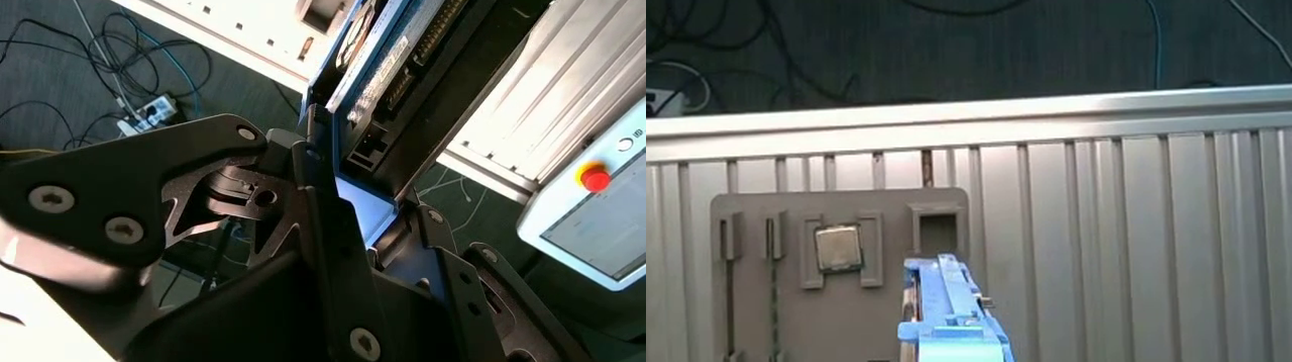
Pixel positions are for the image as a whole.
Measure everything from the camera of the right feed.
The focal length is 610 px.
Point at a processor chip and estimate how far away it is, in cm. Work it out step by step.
Pixel: (836, 247)
Endpoints: (835, 225), (841, 271)
Size in the image = sqrt((841 - 835)^2 + (271 - 225)^2) = 46 px
True size: about 3.6 cm
Depth = focal length * true size / size in the image = 610 * 3.6 / 46 = 47.7 cm
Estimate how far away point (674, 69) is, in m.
1.320
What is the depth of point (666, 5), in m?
1.324
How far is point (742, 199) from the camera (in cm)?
48.8
